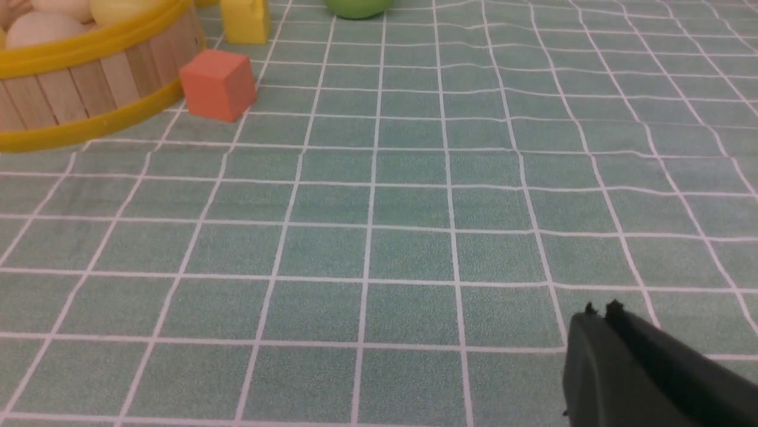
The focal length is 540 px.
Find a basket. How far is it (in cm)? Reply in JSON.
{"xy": [89, 89], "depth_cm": 36.5}
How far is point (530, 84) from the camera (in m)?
0.43
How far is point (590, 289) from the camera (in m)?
0.28
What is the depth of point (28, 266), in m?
0.32
